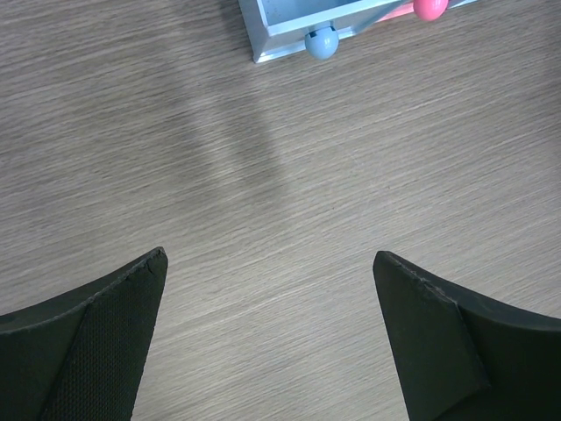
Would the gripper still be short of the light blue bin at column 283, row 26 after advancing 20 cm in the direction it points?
No
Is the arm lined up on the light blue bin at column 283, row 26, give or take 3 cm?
No
